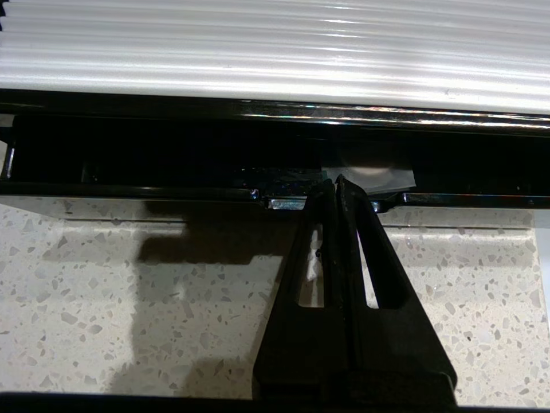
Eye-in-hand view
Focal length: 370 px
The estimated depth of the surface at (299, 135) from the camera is 0.114 m.
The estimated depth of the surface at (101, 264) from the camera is 0.165 m.
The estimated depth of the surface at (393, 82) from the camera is 0.109 m.
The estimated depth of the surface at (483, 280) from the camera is 0.162 m.
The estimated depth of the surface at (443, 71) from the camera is 0.110 m.
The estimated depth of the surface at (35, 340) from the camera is 0.158 m.
